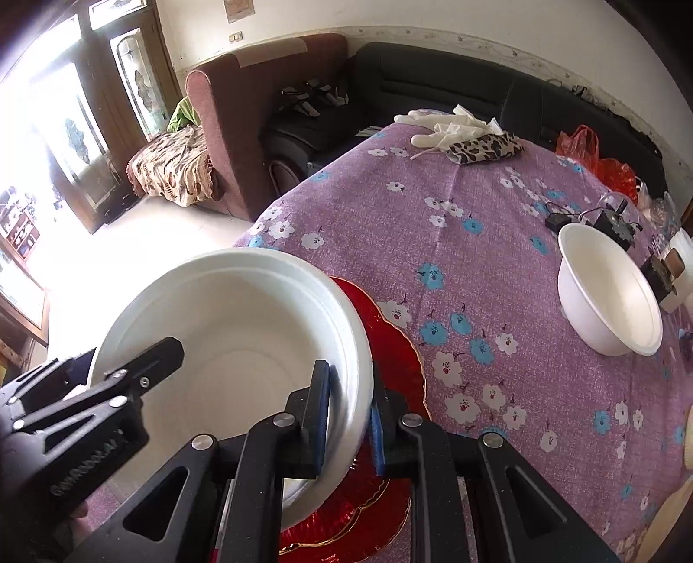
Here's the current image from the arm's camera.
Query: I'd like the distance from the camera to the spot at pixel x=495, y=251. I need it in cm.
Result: about 23 centimeters
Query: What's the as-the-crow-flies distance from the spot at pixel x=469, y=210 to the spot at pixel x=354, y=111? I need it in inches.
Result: about 47 inches
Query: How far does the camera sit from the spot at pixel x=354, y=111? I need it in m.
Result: about 1.09 meters
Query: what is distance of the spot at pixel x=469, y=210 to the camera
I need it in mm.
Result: about 261 millimeters
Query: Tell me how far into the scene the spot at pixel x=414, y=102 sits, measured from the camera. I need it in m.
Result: about 1.00 meters
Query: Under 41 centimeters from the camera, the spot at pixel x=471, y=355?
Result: yes
